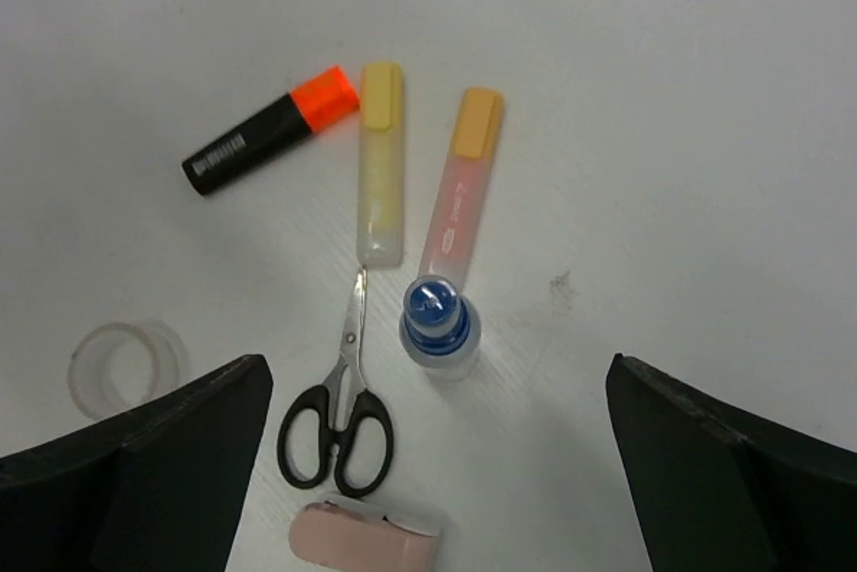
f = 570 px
### By how much should the gripper move forward to bring its tips level with the upright blue-capped bottle @ 437,323?
22 mm

### How long is a straight line from the fingertips to the yellow highlighter @ 383,162?
183 mm

### Sideways, where's the pink highlighter @ 464,183 compared to the fingertips?
right 15 mm

### For alignment with the pink eraser block @ 369,542, is a rightward move of the end effector required?
nope

